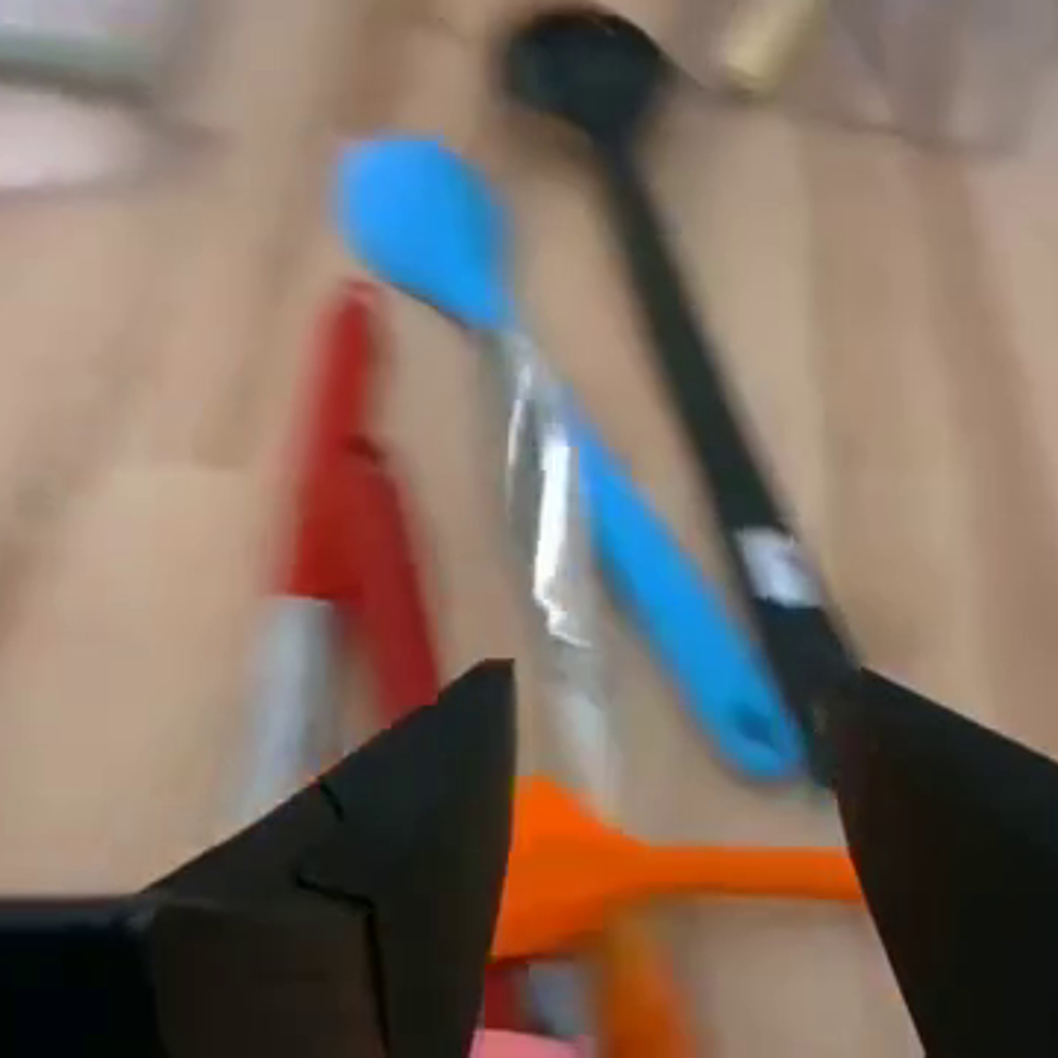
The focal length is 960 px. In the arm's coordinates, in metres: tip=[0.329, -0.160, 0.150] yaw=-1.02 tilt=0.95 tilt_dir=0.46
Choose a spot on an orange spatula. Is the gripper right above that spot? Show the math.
Orange spatula: at (668, 877)
Going straight down, the gripper lands at: (573, 927)
Offset right in the image: about 0.022 m
Offset up in the image: about 0.011 m
Image right, in the arm's axes = (cos(yaw), sin(yaw)) = (cos(-1.02), sin(-1.02)) = (0.523, -0.852)
Image up, in the arm's axes = (-sin(yaw), cos(yaw)) = (0.852, 0.523)
Move = offset right * image right + offset up * image up = 0.022 * (0.523, -0.852) + 0.011 * (0.852, 0.523) = (0.021, -0.013) m
Goal = tip + move = (0.329, -0.160) + (0.021, -0.013) = (0.350, -0.173) m
Distance to move = sqrt(0.021^2 + (-0.013)^2) = 0.025 m
Lined up (within 0.02 m)? 0.025 >= 0.02, so no
